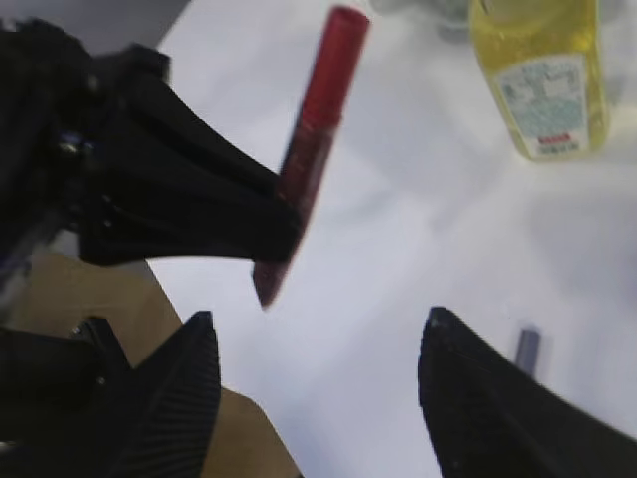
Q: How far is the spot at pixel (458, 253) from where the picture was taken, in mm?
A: Its depth is about 369 millimetres.
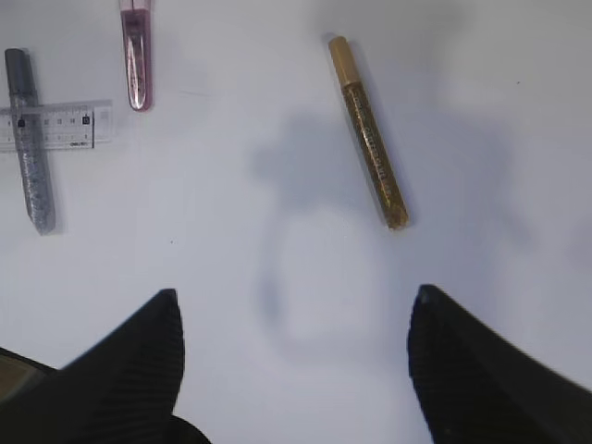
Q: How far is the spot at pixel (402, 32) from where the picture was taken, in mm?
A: Its depth is about 301 millimetres.
